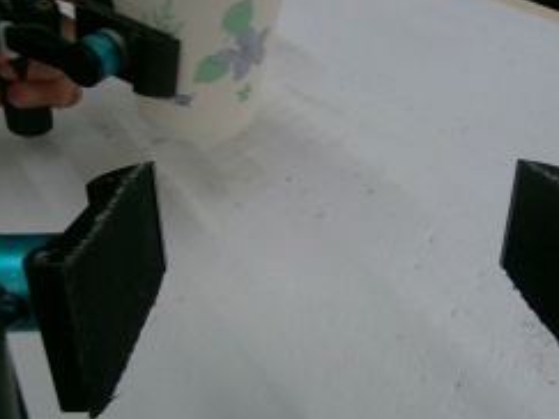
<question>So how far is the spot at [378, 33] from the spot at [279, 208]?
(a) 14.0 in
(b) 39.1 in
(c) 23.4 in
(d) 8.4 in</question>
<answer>d</answer>
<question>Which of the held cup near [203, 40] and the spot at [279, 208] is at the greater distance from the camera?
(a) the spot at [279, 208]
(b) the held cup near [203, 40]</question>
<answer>a</answer>
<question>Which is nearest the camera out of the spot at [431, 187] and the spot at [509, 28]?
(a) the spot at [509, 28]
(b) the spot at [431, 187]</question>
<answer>b</answer>
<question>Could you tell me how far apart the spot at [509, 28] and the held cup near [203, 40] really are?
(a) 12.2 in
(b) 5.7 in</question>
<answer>a</answer>
